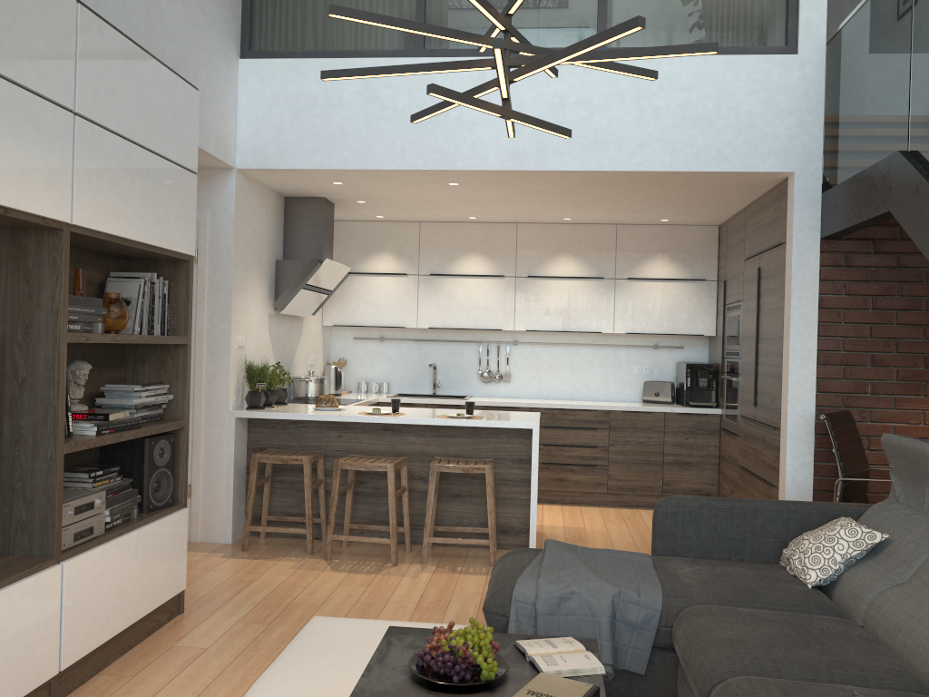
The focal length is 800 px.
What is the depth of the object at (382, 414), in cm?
525.1
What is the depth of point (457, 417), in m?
5.17
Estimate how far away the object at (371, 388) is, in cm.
742.4
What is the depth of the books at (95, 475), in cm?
333.8
